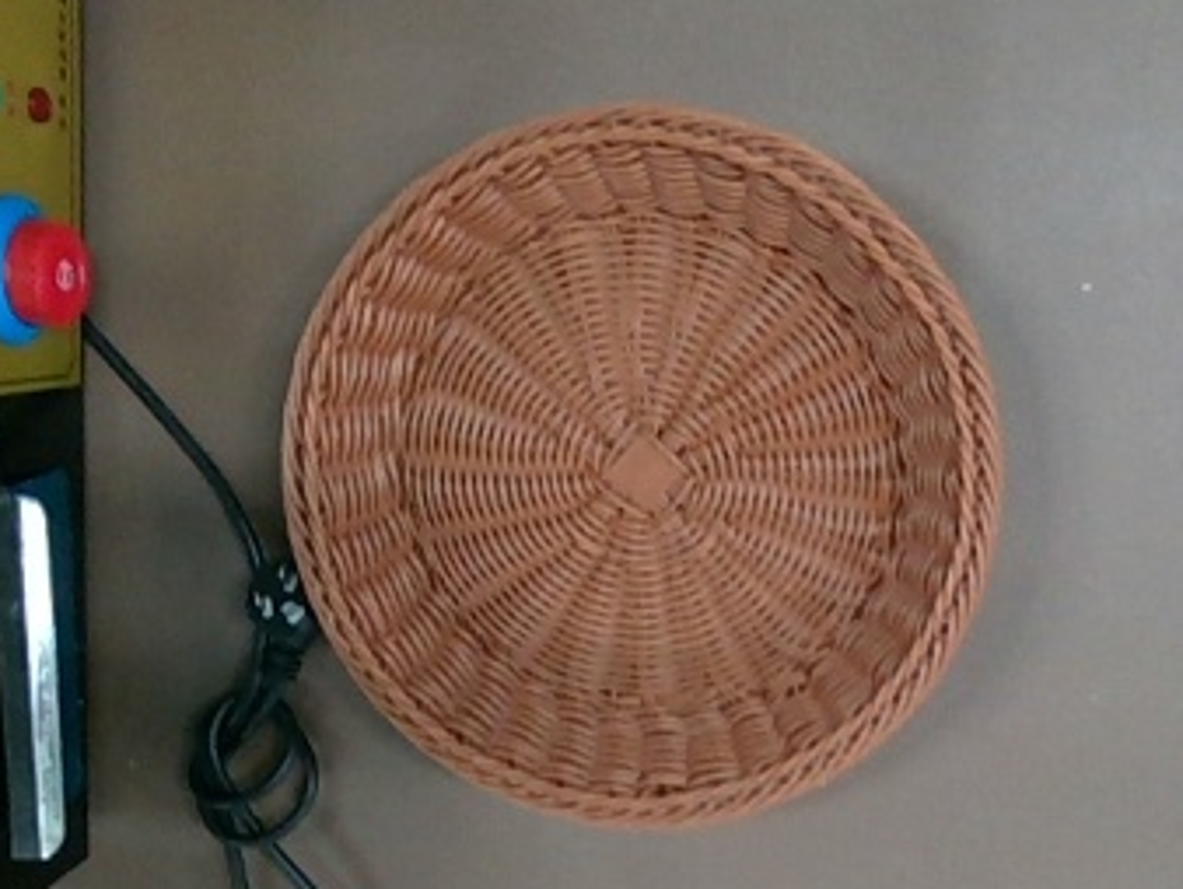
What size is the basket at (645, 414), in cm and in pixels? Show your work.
True span ~ 29.0 cm
Edges: (642, 106), (642, 824)
Span in pixels = 824 - 106 = 718 px
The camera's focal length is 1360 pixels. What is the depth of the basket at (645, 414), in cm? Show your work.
Depth = focal length * true span / span in pixels = 1360 * 29.0 / 718 = 54.9 cm
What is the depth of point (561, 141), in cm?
52.1
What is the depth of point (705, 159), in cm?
52.3
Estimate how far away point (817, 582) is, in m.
0.594
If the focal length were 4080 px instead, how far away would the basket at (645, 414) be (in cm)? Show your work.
Depth = focal length * true span / span in pixels = 4080 * 29.0 / 718 = 164.8 cm
